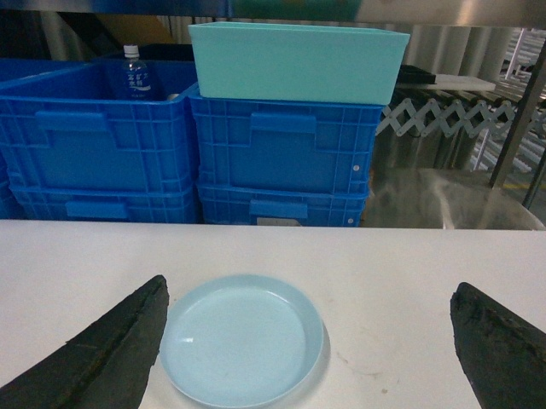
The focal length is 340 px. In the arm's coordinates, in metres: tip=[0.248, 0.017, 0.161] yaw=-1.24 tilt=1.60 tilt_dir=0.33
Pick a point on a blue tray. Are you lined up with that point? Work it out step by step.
Blue tray: pixel (241, 342)
Where the gripper would land, going straight down: below the picture
Gap right in the picture ≈ -0.052 m
Gap up in the picture ≈ 0.191 m
Picture right, in the arm's axes = (cos(yaw), sin(yaw)) = (cos(-1.24), sin(-1.24)) = (0.325, -0.946)
Picture up, in the arm's axes = (-sin(yaw), cos(yaw)) = (0.946, 0.325)
Move = gap right × picture right + gap up × picture up = -0.052 × (0.325, -0.946) + 0.191 × (0.946, 0.325) = (0.164, 0.111) m
Goal = tip + move = (0.248, 0.017) + (0.164, 0.111) = (0.412, 0.128) m
Distance to move = √(0.164² + 0.111²) = 0.198 m
Lined up (within 0.02 m)? 0.198 ≥ 0.02, so no
